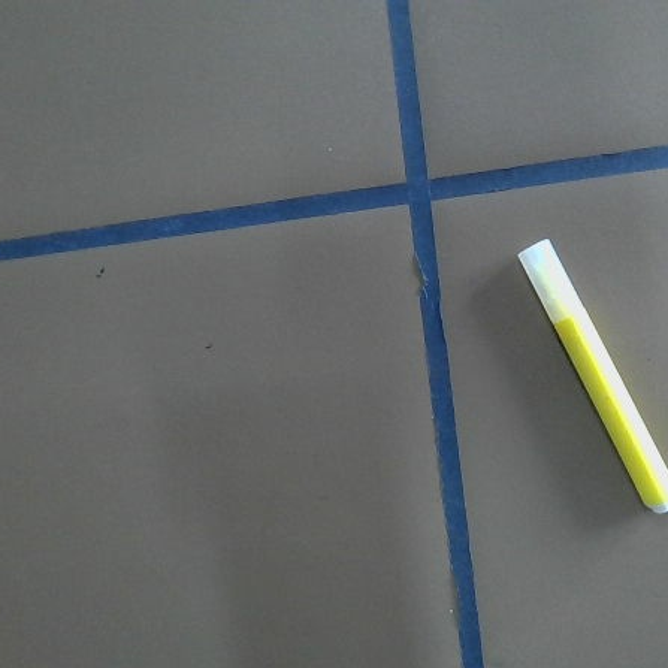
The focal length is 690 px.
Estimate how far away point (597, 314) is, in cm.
31.7
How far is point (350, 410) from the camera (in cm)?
32.8
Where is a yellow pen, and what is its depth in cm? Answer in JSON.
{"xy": [598, 380], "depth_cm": 30.7}
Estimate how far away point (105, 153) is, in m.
0.335
